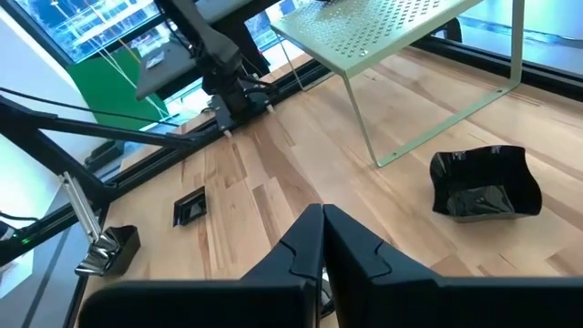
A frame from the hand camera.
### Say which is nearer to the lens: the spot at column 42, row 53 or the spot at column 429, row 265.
spot at column 429, row 265

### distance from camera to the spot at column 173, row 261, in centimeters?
43.2

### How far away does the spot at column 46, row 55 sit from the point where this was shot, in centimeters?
267.8

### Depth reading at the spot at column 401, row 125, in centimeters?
44.1

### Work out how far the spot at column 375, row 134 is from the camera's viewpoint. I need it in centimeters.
45.2

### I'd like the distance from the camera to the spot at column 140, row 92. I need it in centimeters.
95.2

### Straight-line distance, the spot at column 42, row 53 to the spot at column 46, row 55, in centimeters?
3.3

